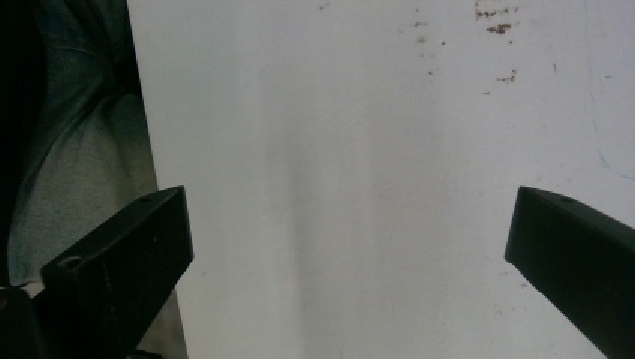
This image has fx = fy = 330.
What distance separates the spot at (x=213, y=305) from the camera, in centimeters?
I'd say 21.5 centimetres.
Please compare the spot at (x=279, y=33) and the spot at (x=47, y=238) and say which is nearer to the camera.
the spot at (x=279, y=33)
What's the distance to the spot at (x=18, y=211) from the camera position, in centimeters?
Roughly 27.7 centimetres from the viewpoint.
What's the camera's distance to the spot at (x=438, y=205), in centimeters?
Close to 22.1 centimetres.
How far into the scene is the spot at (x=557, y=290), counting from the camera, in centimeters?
The spot at (x=557, y=290) sits about 8.0 centimetres away.
